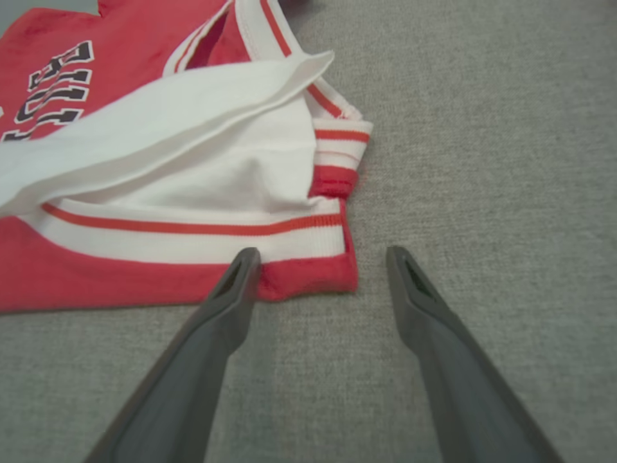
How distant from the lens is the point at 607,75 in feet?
0.383

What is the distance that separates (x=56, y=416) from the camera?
106 mm

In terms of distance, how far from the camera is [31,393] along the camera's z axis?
0.111 metres

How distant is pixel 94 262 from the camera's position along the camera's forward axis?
4.51 inches

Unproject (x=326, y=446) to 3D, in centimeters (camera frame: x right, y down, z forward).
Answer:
(0.5, 5.9, 8.6)

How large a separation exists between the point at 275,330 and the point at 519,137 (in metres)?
0.109

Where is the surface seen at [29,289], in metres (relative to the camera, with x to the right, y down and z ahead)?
(-0.108, 0.023, 0.120)

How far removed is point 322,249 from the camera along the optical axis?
0.099 m

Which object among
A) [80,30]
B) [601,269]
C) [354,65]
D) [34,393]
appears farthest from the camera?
[80,30]

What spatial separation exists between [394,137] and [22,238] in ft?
0.510

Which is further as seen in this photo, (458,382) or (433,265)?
(433,265)

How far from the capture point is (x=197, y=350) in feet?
0.234

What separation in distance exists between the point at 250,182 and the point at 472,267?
75mm

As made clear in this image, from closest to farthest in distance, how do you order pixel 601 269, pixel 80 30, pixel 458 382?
pixel 458 382
pixel 601 269
pixel 80 30

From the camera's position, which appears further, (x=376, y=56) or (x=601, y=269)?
(x=376, y=56)

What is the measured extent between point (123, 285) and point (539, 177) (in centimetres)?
14.8

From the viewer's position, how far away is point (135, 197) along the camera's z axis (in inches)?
4.48

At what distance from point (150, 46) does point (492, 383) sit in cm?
23.3

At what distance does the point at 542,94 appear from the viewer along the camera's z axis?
0.119 m

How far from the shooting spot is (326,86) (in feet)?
0.394

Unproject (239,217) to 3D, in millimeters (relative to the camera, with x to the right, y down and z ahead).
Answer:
(-24, -5, 109)

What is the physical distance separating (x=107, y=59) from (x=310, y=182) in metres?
0.182
